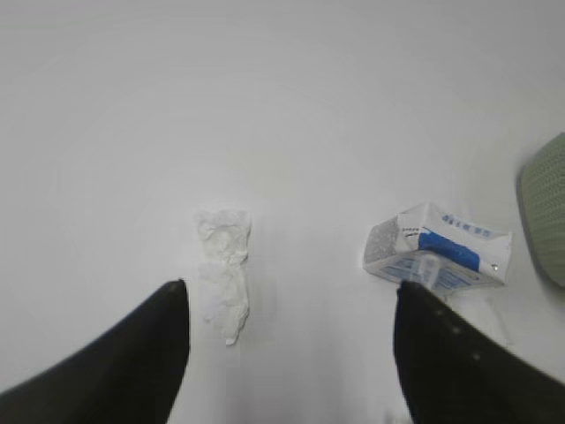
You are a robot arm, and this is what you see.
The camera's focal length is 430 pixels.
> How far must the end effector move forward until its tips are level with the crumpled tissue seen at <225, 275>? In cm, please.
19.6 centimetres
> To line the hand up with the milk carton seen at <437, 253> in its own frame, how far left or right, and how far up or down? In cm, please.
right by 9.3 centimetres, down by 5.5 centimetres
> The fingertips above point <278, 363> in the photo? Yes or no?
yes
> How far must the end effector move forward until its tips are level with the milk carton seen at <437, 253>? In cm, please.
14.4 centimetres
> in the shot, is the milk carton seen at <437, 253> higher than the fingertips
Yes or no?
yes
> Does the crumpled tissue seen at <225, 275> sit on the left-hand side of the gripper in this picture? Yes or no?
yes
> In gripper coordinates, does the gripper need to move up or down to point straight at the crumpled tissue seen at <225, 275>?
down
